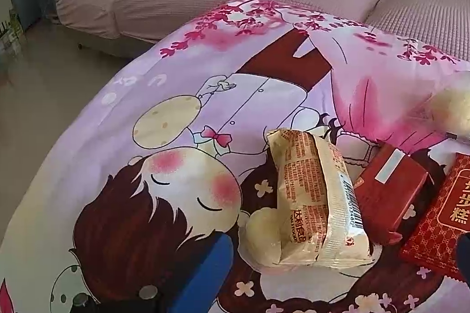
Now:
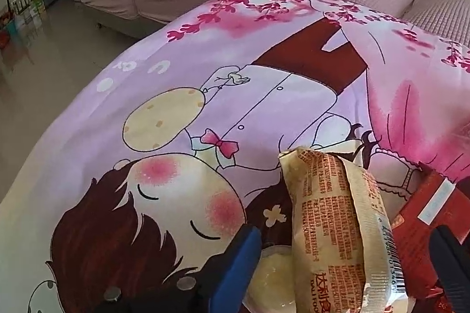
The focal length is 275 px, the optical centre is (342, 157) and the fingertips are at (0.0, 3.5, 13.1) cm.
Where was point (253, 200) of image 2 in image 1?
[246, 178]
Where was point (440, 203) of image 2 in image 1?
[392, 167]
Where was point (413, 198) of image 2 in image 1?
[370, 165]
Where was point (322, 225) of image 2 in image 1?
[299, 179]
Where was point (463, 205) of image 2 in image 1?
[413, 168]
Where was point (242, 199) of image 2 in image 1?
[237, 178]
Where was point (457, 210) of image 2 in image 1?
[407, 172]
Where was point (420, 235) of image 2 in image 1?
[377, 191]
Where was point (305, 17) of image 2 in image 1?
[277, 29]
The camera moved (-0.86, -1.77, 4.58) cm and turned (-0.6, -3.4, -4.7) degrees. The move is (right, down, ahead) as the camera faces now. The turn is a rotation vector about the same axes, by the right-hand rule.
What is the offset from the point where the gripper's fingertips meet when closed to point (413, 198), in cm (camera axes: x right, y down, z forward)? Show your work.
Match in image 1: (370, 165)
Lens distortion: small
With the camera's turn undone = (370, 165) rotated by (0.6, 3.4, 4.7) degrees = (386, 165)
Shift in y = 165 - 198 = -33 px
Pixels from centre = 165 - 157 = 8 px
Depth = (focal length * move down - pixels from centre * move ahead) / shift = (275 * (-1.77) - 8 * 4.58) / (-33) = (-486.75 - 36.64) / (-33) = -523.39 / (-33) = 15.9 cm
Right of the camera ~ 4.2 cm
Down from the camera ~ 2.5 cm
Offset = (right, down, depth) - fingertips = (4.2, 2.5, 15.9) - (0.0, 3.5, 13.1) = (4.2, -1.0, 2.8) cm
Between the fingers? no
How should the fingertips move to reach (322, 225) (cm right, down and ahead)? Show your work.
Match in image 1: (299, 179)
Lens distortion: small
With the camera's turn undone = (299, 179) rotated by (0.6, 3.4, 4.7) degrees = (314, 173)
Shift in y = 173 - 225 = -52 px
Pixels from centre = 173 - 157 = 16 px
Depth = (focal length * move down - pixels from centre * move ahead) / shift = (275 * (-1.77) - 16 * 4.58) / (-52) = (-486.75 - 73.28) / (-52) = -560.03 / (-52) = 10.8 cm
Right of the camera = (x - centre x) * depth / focal length = (322 - 342) * 10.8 / 275 = -0.8 cm
Down from the camera = (y - centre y) * depth / focal length = (225 - 157) * 10.8 / 275 = 2.7 cm
Offset = (right, down, depth) - fingertips = (-0.8, 2.7, 10.8) - (0.0, 3.5, 13.1) = (-0.8, -0.8, -2.3) cm
Between the fingers? maybe
